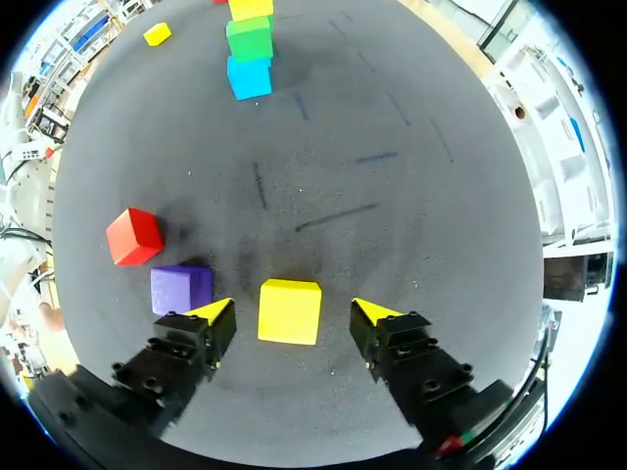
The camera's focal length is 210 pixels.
Question: what's the real distance the yellow cube at column 289, row 311 to the purple cube at column 181, row 288
Give it in cm. Answer in a sentence.
Answer: distance from the yellow cube at column 289, row 311 to the purple cube at column 181, row 288 is roughly 6.0 centimeters

Question: Estimate the true distance between the surface at column 425, row 114 and the surface at column 177, row 263. Give it in cm. Answer in a sentence.
Answer: Going straight from the surface at column 425, row 114 to the surface at column 177, row 263 covers 23.9 centimeters.

Question: Please give distance of the surface at column 330, row 251 from the surface at column 323, row 206. Give it in cm. Answer in a sentence.
Answer: Taking depth into account, the surface at column 330, row 251 and the surface at column 323, row 206 are 2.9 centimeters apart.

Question: Which object, the surface at column 238, row 105 or the yellow cube at column 289, row 311, has more distance to the camera? Answer in a sentence.
Answer: Of the surface at column 238, row 105 and the yellow cube at column 289, row 311, the one farther from the camera is the surface at column 238, row 105.

Question: The surface at column 366, row 140 to the surface at column 238, row 105, how far? Give it in cm. Answer in a sentence.
Answer: The estimated distance from the surface at column 238, row 105 to the surface at column 366, row 140 is 10.6 centimeters.

Question: Guess how far the purple cube at column 181, row 288 is from the lens. Give it in cm. Answer in a sentence.
Answer: From the look of it, the purple cube at column 181, row 288 is 9.7 centimeters from the camera.

Question: How far is the surface at column 346, row 180 from where the picture was taken? Give it in cm. Answer in a sentence.
Answer: The surface at column 346, row 180 appears at a camera distance of 13.4 centimeters.

